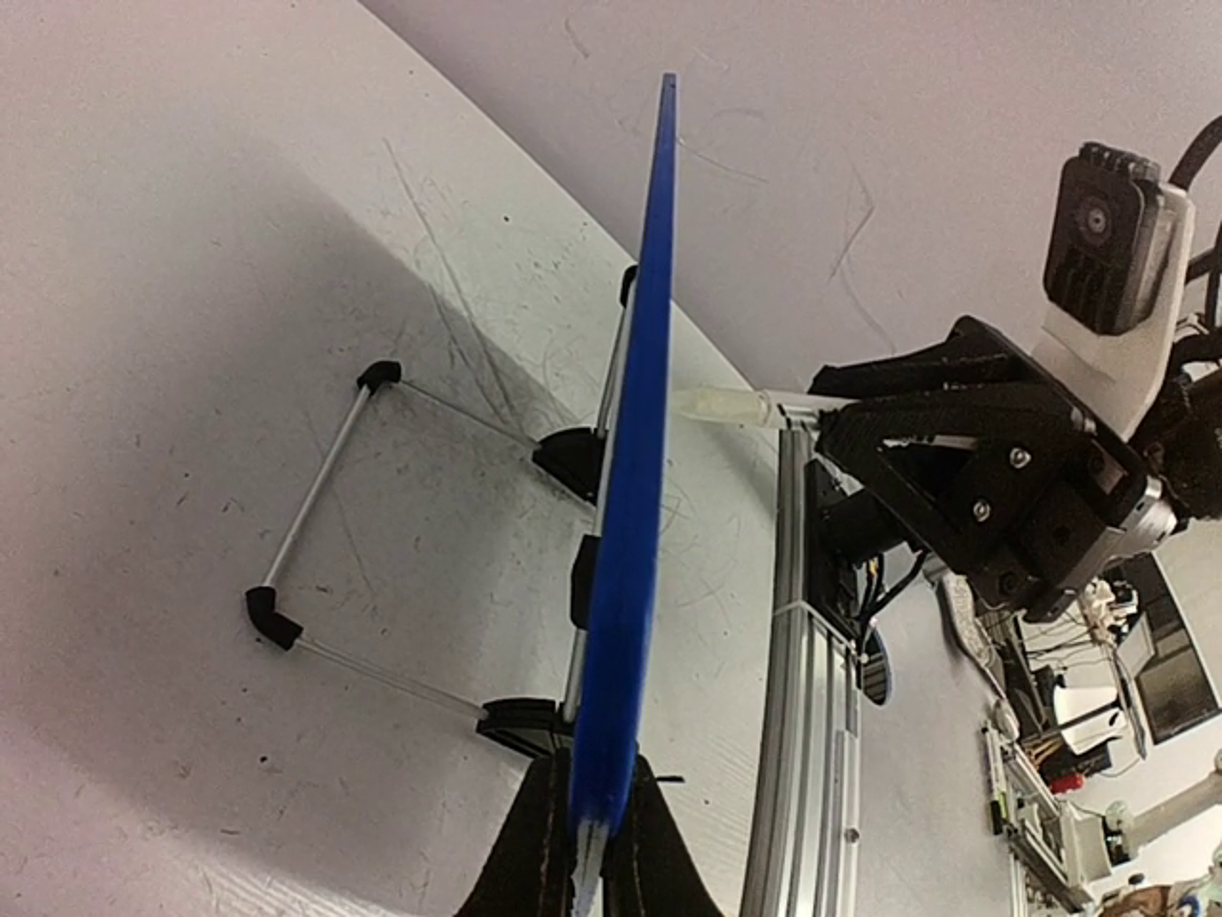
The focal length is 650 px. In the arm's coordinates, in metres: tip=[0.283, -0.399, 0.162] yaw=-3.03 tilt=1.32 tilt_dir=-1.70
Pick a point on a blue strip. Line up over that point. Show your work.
Blue strip: pixel (625, 577)
Spot straight below the gripper: (285, 842)
Gap right in the picture ≈ -0.028 m (as if seen from straight overhead; perspective puts the point's pixel right of the landing spot)
Gap up in the picture ≈ 0.008 m
Picture right, in the arm's axes = (cos(yaw), sin(yaw)) = (cos(-3.03), sin(-3.03)) = (-0.994, -0.111)
Picture up, in the arm's axes = (-sin(yaw), cos(yaw)) = (0.111, -0.994)
Move = gap right × picture right + gap up × picture up = -0.028 × (-0.994, -0.111) + 0.008 × (0.111, -0.994) = (0.029, -0.005) m
Goal = tip + move = (0.283, -0.399) + (0.029, -0.005) = (0.312, -0.404) m
Length of the move = √(0.029² + (-0.005)²) = 0.029 m
Lined up already (within 0.02 m)? 0.029 ≥ 0.02, so no
